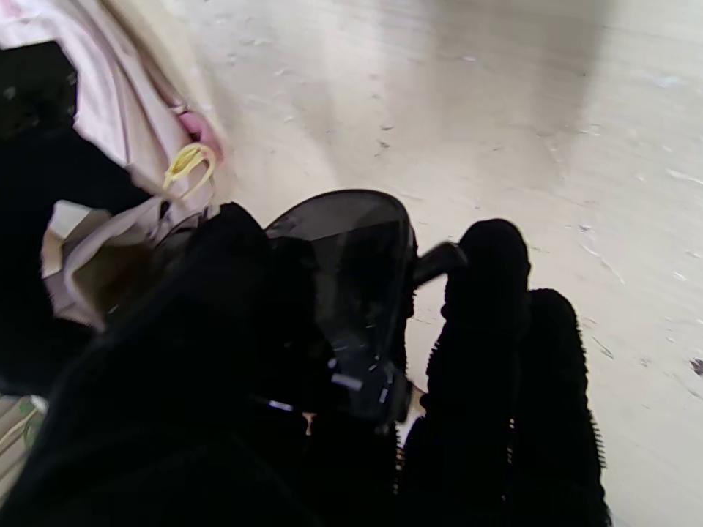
Query: From the camera's point of view, is the spot at pixel [559, 126] or the dark lens at [350, 285] farther away?
A) the spot at pixel [559, 126]
B) the dark lens at [350, 285]
Result: A) the spot at pixel [559, 126]
Query: Need depth of the spot at pixel [425, 213] from the camera.
A) 550 mm
B) 317 mm
Result: B) 317 mm
Query: Which has the lower depth value, the spot at pixel [374, 80] or the spot at pixel [504, 54]?
A) the spot at pixel [374, 80]
B) the spot at pixel [504, 54]
Result: B) the spot at pixel [504, 54]
Query: Let me check the distance from the dark lens at [350, 285] to the spot at pixel [600, 364].
A) 138 mm
B) 278 mm
Result: B) 278 mm
Query: What's the distance to the spot at pixel [149, 106] from the camera position?
A) 437 mm
B) 831 mm
Result: A) 437 mm
Query: How far away from the viewer does the spot at pixel [600, 364] sit?
A) 430 mm
B) 904 mm
C) 296 mm
D) 623 mm
Result: C) 296 mm
Query: The spot at pixel [138, 176] is how far from the camera?
A) 177 mm
B) 841 mm
C) 81 mm
D) 385 mm
Result: A) 177 mm
Query: Please determine how far apart the spot at pixel [149, 106] and the spot at pixel [559, 126] are.
A) 272 mm
B) 411 mm
C) 180 mm
D) 119 mm
Result: B) 411 mm
